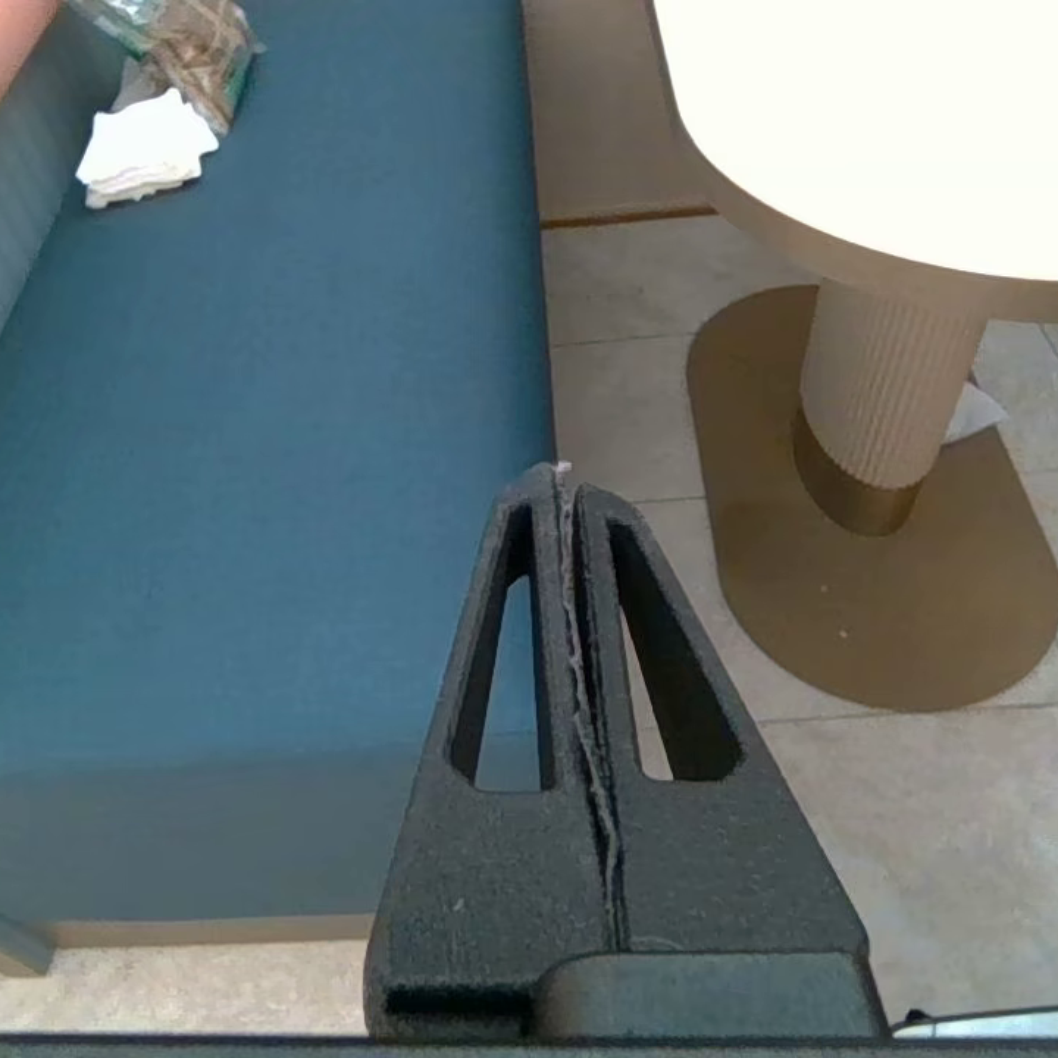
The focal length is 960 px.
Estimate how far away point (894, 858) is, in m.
0.956
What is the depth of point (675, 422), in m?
1.353
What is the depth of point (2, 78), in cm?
82.9
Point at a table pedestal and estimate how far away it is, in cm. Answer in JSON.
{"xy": [889, 578], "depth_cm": 115.4}
